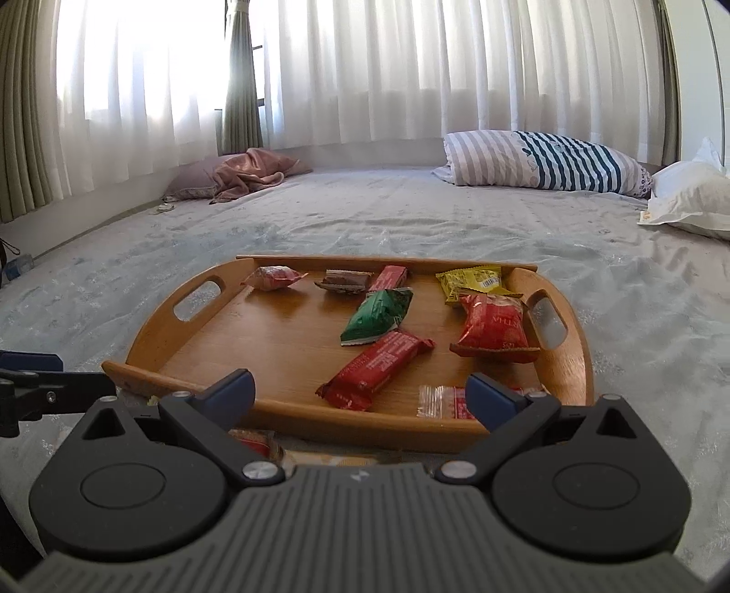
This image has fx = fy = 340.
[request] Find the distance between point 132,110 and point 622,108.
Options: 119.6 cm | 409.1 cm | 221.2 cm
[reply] 221.2 cm
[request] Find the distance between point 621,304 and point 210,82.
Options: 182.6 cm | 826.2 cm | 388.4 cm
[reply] 182.6 cm
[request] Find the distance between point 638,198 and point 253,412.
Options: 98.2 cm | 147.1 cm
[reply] 147.1 cm
